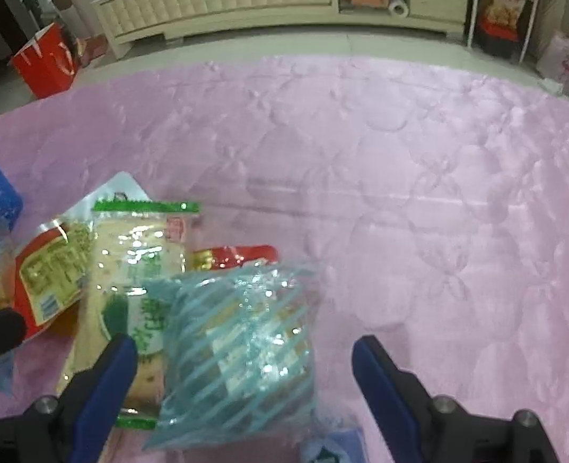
So how far is the green-edged cracker packet near (132, 282) from the point at (425, 350)?
a: 15.0 centimeters
b: 5.3 centimeters
c: 8.9 centimeters

a

So how far is the point at (474, 82) from the point at (320, 112)?
a: 16.9 centimeters
b: 10.6 centimeters
c: 6.6 centimeters
d: 4.2 centimeters

a

So how far is the point at (228, 314) from the point at (199, 228)?
a: 5.5 centimeters
b: 14.5 centimeters
c: 8.9 centimeters

c

So how far is the point at (269, 133) from the point at (39, 200)?
a: 21.2 centimeters
b: 34.1 centimeters
c: 55.1 centimeters
d: 13.1 centimeters

a

camera to the green-edged cracker packet near (132, 282) distance pls
a: 14.8 centimeters
b: 7.4 centimeters
c: 29.7 centimeters

a

The point at (199, 228) — depth?
a: 12.2 centimeters
b: 19.3 centimeters

b

From the camera's point of view, is the point at (269, 133) or the point at (228, 314) farther away?
a: the point at (269, 133)
b: the point at (228, 314)

a

